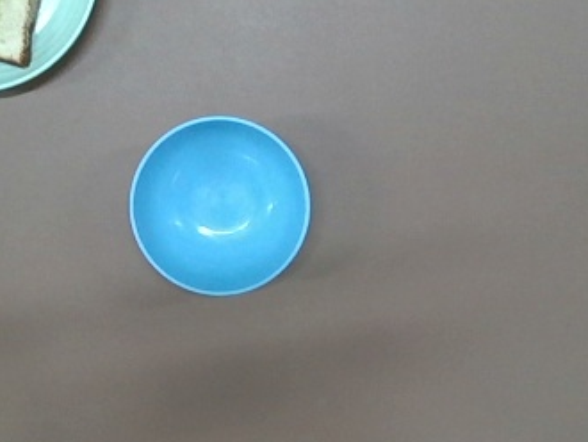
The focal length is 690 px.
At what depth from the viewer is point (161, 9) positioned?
54.8 cm

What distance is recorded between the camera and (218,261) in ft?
1.832

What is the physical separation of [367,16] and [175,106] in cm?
16.8

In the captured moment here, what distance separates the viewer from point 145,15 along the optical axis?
54.8 centimetres

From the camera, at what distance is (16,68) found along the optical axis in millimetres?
534

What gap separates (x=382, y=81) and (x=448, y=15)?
7.2 centimetres

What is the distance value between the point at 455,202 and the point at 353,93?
0.124 metres

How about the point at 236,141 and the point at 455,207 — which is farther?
the point at 455,207

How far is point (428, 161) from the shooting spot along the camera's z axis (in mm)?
579

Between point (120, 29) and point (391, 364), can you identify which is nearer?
point (120, 29)

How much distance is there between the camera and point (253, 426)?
600 mm

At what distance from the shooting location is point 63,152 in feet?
1.829

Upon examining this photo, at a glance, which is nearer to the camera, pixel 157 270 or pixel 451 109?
pixel 157 270

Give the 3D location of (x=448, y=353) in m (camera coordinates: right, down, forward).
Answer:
(0.134, 0.116, 0.603)

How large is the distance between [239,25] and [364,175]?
0.156m

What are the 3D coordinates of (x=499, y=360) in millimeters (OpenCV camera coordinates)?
(179, 123, 607)

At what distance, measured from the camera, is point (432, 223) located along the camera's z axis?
586 millimetres

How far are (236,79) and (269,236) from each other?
128mm

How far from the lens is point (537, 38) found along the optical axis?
571 millimetres

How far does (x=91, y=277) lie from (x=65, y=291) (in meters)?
0.026

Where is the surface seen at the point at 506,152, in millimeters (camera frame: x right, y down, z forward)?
(175, -56, 582)
